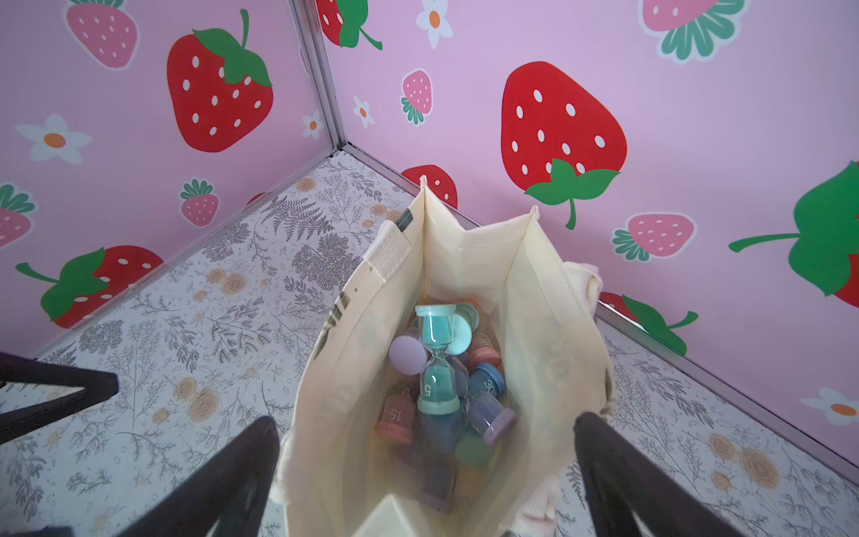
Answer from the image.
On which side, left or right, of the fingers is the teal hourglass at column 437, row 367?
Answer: Hmm, right.
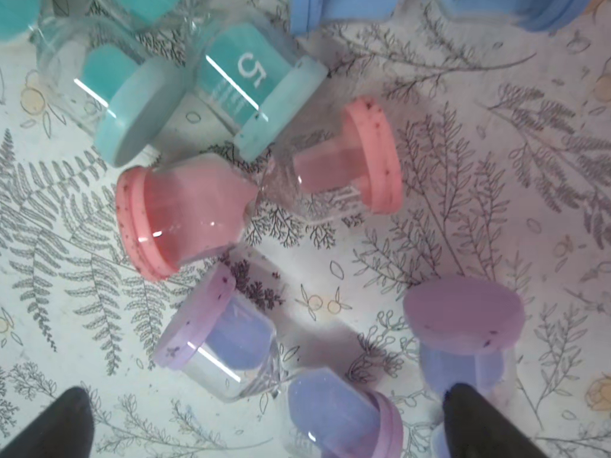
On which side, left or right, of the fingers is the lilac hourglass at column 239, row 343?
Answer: Hmm, left.
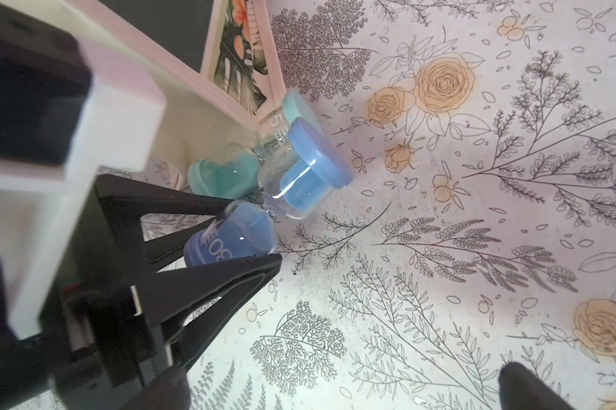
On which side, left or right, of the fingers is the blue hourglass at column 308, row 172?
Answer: Hmm, left.
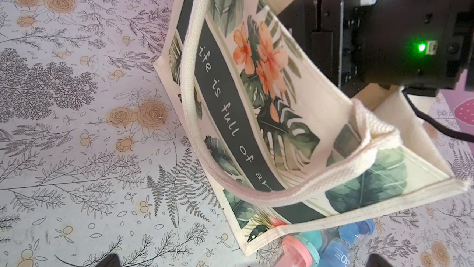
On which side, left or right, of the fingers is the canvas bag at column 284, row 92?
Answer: Hmm, right.
